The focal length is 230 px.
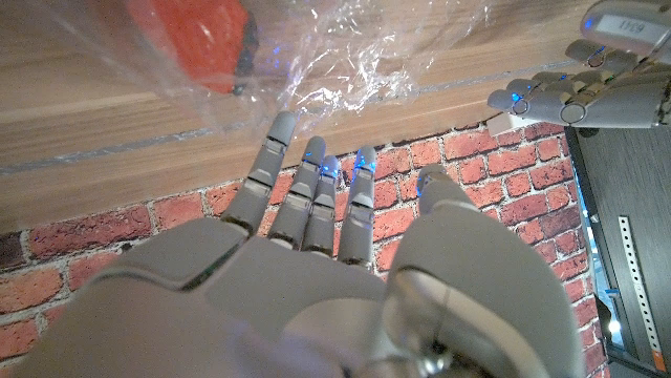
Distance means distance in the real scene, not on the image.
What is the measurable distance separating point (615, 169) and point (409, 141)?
1759 millimetres

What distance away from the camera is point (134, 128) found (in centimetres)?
20.3

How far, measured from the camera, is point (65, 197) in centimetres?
32.0

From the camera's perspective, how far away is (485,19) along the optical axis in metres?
0.191

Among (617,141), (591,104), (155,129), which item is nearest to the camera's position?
(591,104)

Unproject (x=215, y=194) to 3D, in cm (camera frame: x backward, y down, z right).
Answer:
(-48.5, -0.5, -25.8)

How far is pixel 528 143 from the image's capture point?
0.688m

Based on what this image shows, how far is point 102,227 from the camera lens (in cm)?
43.9

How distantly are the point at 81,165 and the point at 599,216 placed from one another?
2.362 metres

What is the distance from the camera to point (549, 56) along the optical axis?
12.27 inches

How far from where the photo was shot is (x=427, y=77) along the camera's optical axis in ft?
0.877

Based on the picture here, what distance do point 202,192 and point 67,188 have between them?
19.9cm

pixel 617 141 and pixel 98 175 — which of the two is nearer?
pixel 98 175

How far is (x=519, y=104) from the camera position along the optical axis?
20.1 cm

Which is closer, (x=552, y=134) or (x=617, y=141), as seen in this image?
(x=552, y=134)

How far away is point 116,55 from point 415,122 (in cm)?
42.2

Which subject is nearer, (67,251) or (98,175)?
(98,175)

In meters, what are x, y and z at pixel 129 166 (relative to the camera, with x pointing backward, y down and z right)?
(-0.278, -0.034, -0.250)

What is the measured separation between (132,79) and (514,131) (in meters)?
0.837

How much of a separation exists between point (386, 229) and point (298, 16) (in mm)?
484

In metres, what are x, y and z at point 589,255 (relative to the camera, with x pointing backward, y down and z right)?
(-0.727, 0.168, 0.781)

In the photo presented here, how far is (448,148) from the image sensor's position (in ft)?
2.029

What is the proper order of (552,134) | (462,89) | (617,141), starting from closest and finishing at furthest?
(462,89) < (552,134) < (617,141)
